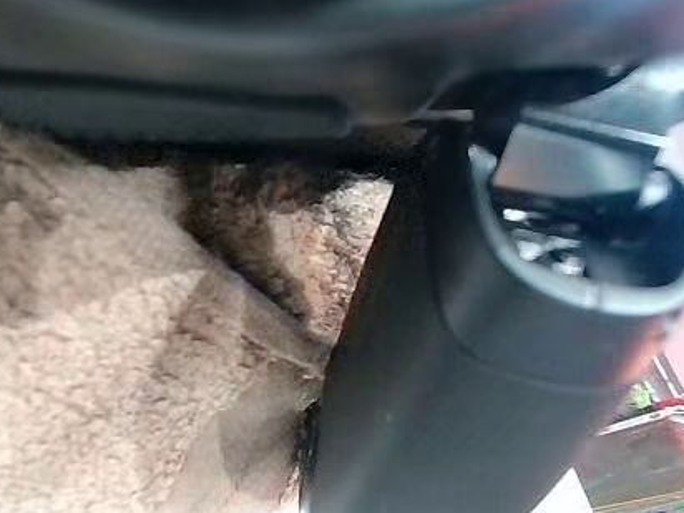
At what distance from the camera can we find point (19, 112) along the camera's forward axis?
0.06 metres

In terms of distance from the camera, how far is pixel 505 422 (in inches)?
2.65

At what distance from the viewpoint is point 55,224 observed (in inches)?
2.81

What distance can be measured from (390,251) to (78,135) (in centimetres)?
4.6

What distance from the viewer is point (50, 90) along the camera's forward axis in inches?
2.30

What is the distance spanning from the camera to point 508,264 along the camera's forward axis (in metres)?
0.06

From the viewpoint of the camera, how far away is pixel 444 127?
0.07 meters

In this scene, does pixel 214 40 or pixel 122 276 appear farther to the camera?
pixel 122 276

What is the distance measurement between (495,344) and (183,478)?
60 millimetres

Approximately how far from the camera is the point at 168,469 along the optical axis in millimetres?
84

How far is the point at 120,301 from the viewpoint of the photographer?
7.5cm

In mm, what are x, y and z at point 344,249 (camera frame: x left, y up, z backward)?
(0, 1, -89)

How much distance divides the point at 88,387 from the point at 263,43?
0.06m

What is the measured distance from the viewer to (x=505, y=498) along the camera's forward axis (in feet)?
0.25

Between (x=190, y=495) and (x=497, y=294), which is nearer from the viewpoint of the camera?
(x=497, y=294)

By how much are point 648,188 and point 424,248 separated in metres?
0.03

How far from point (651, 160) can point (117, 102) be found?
6.2 centimetres

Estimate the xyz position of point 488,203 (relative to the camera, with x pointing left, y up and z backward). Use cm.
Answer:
(-1.6, 0.6, -5.9)

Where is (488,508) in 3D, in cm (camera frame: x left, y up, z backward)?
(-2.2, -3.9, -7.8)

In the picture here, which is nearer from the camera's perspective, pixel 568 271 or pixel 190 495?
pixel 568 271

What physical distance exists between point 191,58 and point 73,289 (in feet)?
0.13
